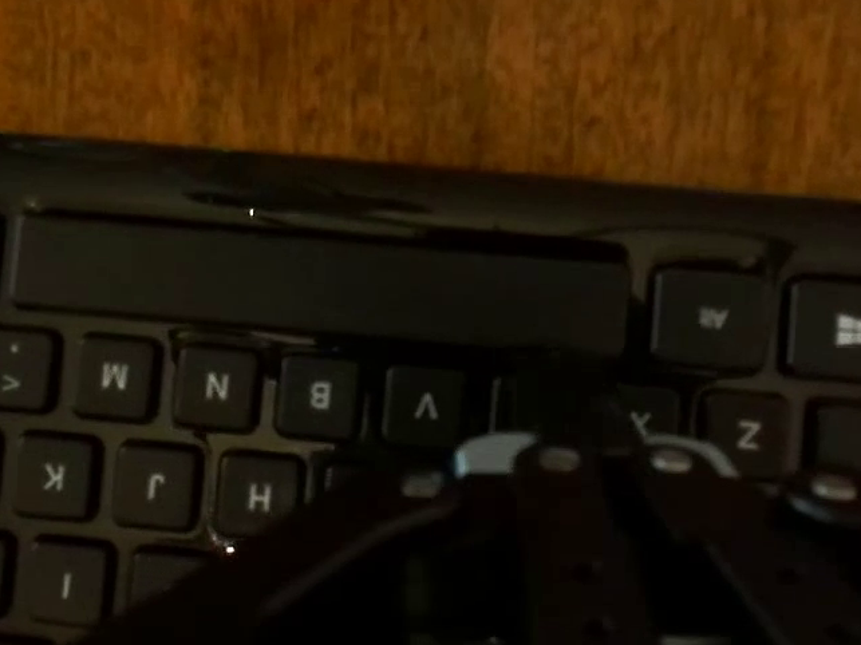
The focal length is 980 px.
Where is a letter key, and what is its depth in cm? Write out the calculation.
Location: (52, 477)
Opposite edges: (51, 517), (57, 438)
Span in pixels = sqrt((57 - 51)**2 + (517 - 438)**2) = 79 px
Actual span ~ 1.4 cm
Distance from the camera = focal length * actual span / span in pixels = 980 * 1.4 / 79 = 17.4 cm
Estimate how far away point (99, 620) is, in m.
0.178
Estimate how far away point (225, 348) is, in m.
0.177
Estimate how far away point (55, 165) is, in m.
0.184
